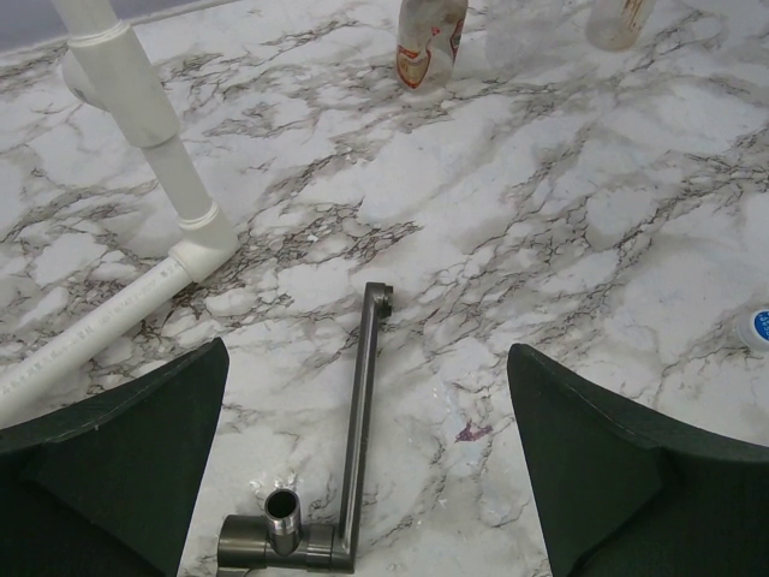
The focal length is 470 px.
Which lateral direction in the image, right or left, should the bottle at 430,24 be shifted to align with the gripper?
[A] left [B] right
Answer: [A] left
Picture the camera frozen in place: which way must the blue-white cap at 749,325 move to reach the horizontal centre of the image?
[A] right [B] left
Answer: [B] left
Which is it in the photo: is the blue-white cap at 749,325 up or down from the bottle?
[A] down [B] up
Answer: [A] down
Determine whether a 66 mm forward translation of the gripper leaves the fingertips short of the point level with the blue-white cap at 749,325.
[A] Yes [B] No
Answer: [A] Yes
